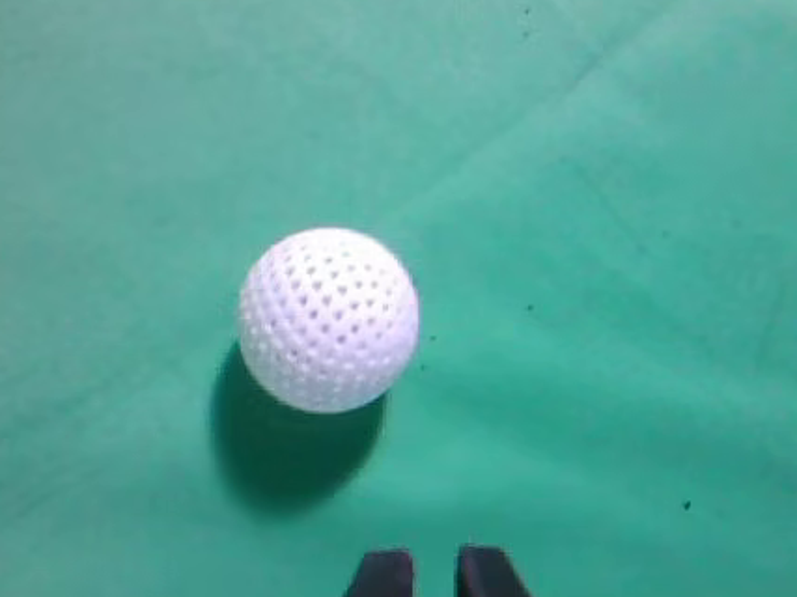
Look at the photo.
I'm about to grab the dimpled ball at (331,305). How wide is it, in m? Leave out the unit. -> 0.036
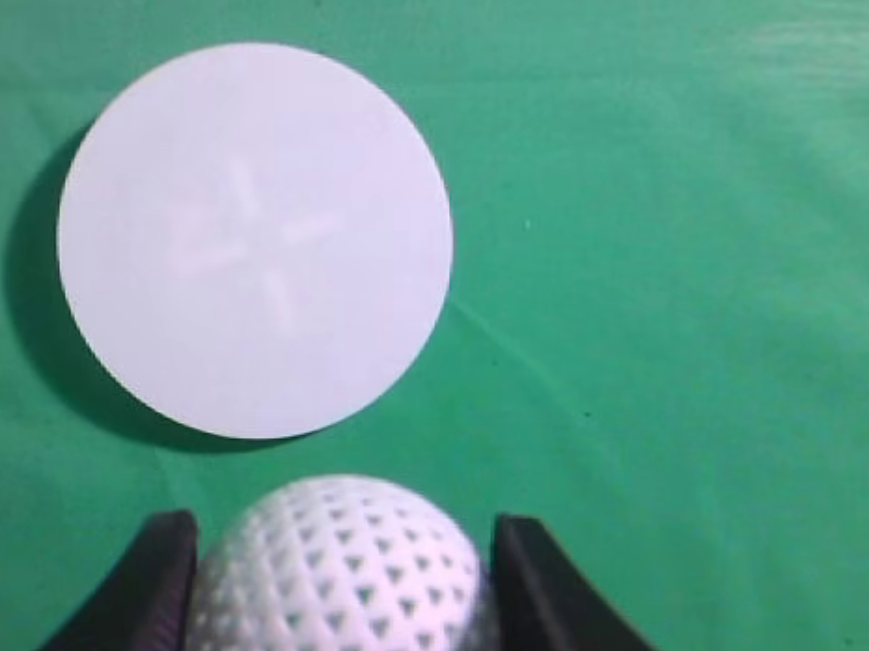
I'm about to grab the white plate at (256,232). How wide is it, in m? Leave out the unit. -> 0.117
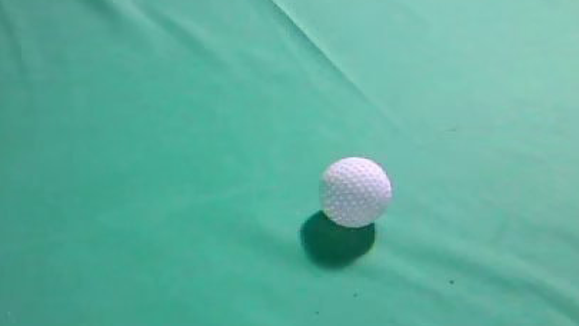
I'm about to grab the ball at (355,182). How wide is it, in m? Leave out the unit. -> 0.037
